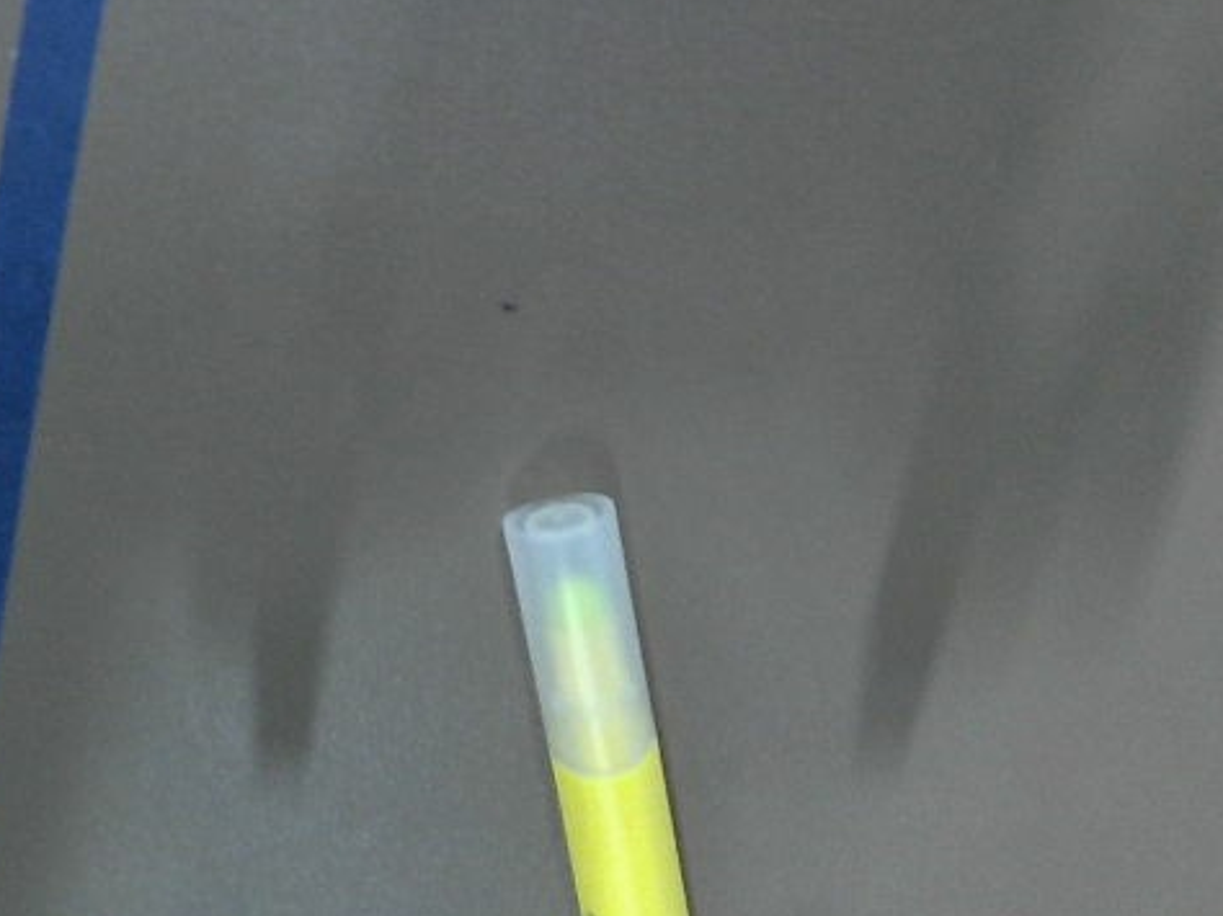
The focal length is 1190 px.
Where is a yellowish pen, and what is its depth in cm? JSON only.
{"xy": [566, 537], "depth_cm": 16.4}
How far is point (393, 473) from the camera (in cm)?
17.0
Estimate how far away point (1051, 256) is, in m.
0.17
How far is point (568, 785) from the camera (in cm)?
17.2
